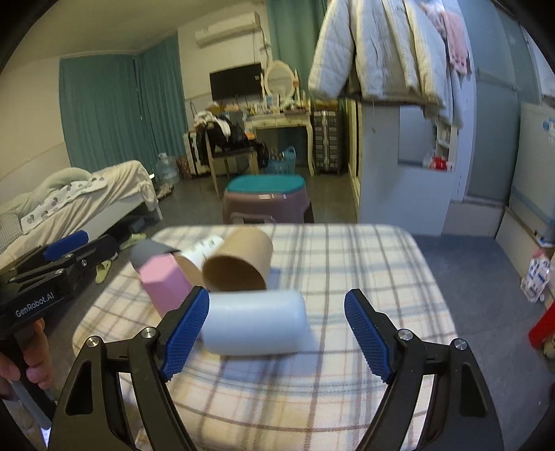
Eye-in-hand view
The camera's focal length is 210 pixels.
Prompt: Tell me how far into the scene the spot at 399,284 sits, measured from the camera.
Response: about 27.4 centimeters

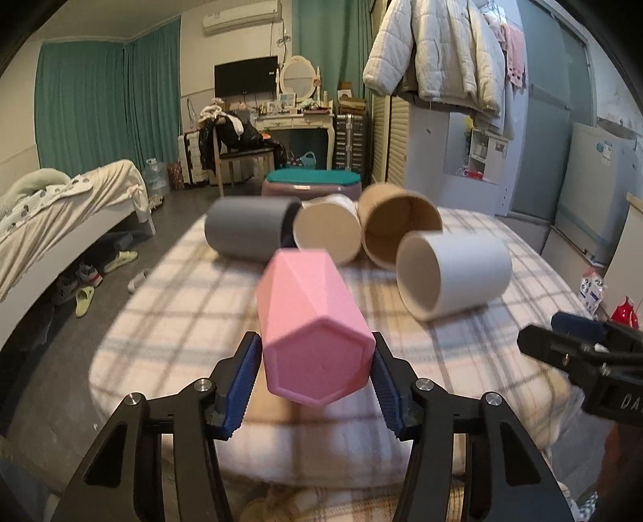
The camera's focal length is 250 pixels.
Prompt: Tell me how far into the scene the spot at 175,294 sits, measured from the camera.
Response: about 23.0 centimeters

